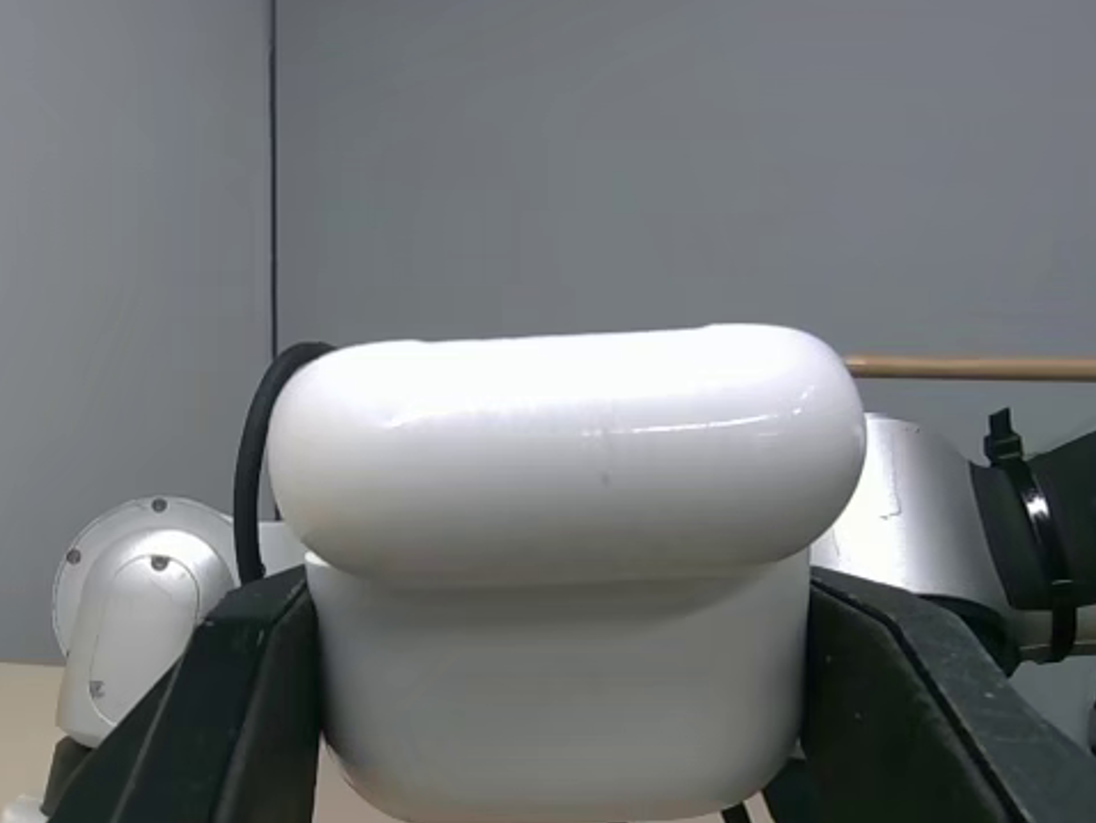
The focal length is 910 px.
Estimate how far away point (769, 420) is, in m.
0.072
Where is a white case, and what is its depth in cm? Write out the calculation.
Position in the image: (562, 615)
Edge pixels: (312, 592), (807, 567)
Apparent size = √((807 - 312)² + (592 - 567)²) = 496 px
True size ≈ 4.7 cm
Distance from the camera = focal length · true size / apparent size = 910 · 4.7 / 496 = 8.6 cm
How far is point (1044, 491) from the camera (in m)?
0.245
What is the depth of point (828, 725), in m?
0.087
